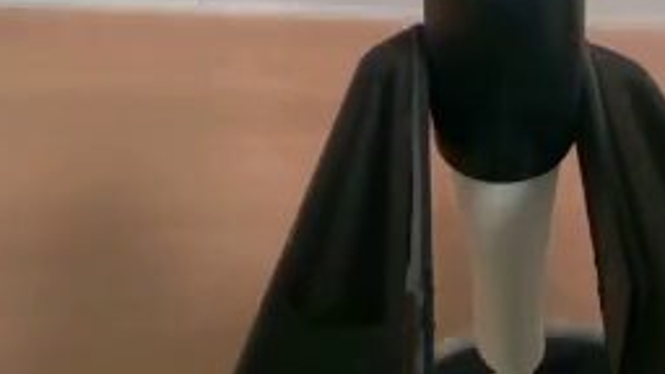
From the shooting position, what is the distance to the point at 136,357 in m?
0.44

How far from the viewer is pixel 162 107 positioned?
0.56m

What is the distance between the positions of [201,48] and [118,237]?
0.581 ft

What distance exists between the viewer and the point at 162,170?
52.9cm

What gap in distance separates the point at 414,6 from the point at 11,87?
29.8 cm

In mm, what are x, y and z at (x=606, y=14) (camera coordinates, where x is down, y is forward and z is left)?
(-131, 609, -208)

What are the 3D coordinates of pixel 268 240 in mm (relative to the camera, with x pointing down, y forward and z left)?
(29, 497, 34)

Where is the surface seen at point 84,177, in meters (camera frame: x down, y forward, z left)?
(-0.007, 0.519, 0.143)

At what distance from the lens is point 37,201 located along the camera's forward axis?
0.50m

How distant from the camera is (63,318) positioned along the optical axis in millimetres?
453

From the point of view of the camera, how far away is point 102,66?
58.7 cm

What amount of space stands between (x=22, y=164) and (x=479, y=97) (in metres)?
0.47

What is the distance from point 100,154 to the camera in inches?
20.99

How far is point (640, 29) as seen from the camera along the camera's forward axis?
0.60 meters

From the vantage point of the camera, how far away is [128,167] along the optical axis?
0.53m
